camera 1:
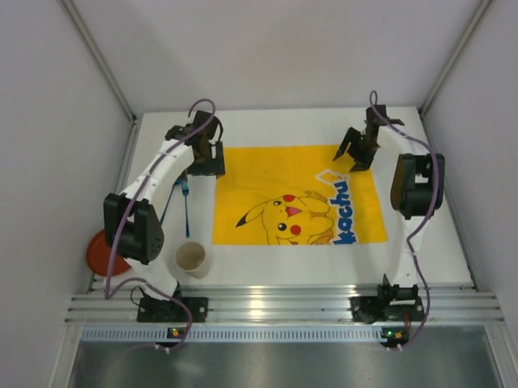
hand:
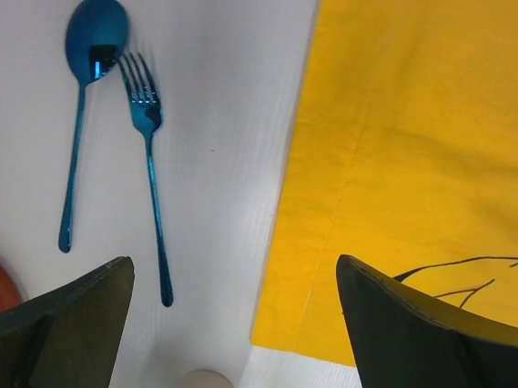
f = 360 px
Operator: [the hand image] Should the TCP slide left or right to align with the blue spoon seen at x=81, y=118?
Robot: left
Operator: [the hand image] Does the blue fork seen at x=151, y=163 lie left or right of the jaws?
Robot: left
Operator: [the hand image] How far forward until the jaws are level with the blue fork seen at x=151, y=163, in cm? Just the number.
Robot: 12.4
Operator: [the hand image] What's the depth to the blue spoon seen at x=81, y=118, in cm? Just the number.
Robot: 26.3
